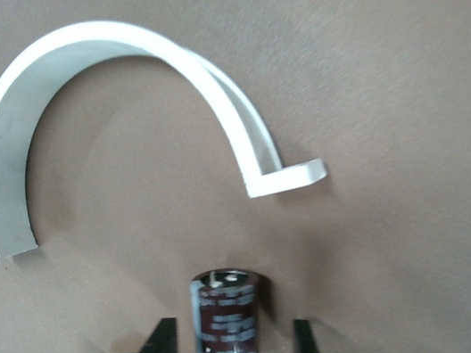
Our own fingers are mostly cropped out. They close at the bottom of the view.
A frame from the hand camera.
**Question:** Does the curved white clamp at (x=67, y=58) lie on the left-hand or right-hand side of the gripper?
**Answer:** left

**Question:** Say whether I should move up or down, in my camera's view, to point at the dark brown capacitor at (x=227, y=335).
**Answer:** up

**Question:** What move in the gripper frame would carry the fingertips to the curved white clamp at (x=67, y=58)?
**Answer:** left 3.0 inches, up 5.4 inches and forward 0.3 inches

